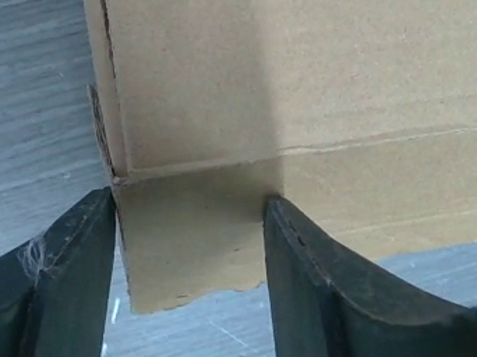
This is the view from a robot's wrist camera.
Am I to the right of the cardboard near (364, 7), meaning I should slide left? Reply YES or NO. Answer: NO.
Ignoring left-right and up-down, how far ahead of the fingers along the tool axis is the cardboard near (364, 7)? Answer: 38 millimetres.
